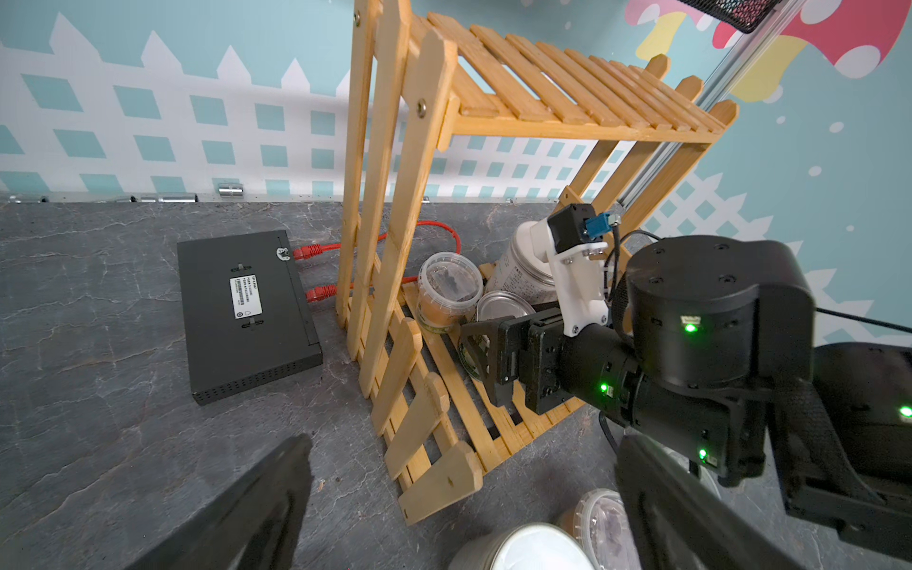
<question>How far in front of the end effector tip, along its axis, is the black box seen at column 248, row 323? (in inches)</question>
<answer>~7.2 in</answer>
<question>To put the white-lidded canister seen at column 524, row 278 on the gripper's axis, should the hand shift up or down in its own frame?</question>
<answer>down</answer>
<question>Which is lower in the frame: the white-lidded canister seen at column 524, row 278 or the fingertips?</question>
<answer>the fingertips</answer>
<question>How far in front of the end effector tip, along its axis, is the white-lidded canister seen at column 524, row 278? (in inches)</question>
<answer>~10.0 in</answer>
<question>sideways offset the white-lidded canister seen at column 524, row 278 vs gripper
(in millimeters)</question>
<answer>right: 71 mm</answer>
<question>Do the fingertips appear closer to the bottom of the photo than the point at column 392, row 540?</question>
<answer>no</answer>
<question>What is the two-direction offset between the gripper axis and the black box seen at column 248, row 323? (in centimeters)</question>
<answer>left: 19.8 cm, then down: 8.3 cm</answer>
